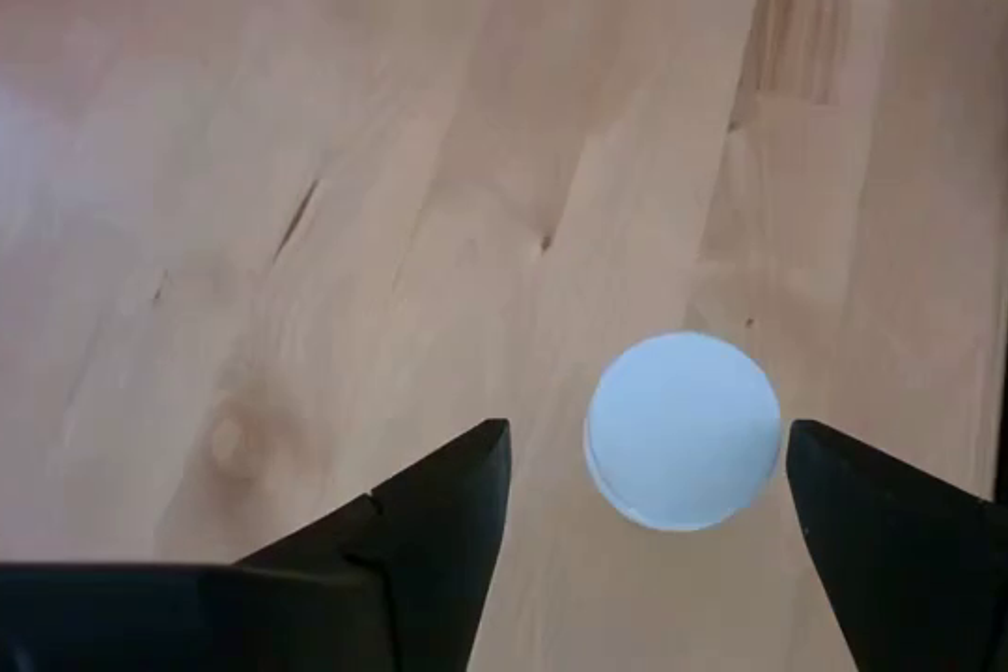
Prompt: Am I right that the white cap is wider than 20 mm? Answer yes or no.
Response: Yes.

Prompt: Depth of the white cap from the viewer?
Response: It's 118 mm away.

